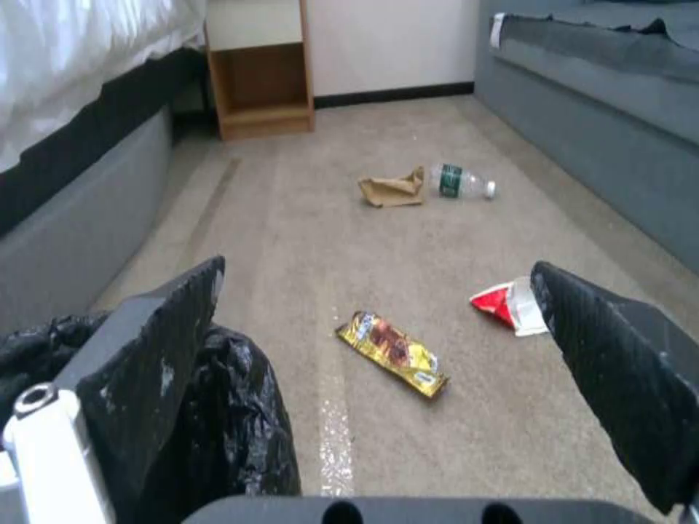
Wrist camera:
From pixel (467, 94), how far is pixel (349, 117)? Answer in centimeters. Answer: 63.5
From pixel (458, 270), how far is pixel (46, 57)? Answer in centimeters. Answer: 80.1
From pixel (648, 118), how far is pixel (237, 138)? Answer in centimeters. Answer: 134.9
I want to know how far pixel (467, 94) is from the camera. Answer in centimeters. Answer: 178.9
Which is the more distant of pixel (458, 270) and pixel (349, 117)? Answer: pixel (349, 117)
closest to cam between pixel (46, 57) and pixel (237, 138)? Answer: pixel (46, 57)
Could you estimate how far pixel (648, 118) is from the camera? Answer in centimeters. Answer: 73.5
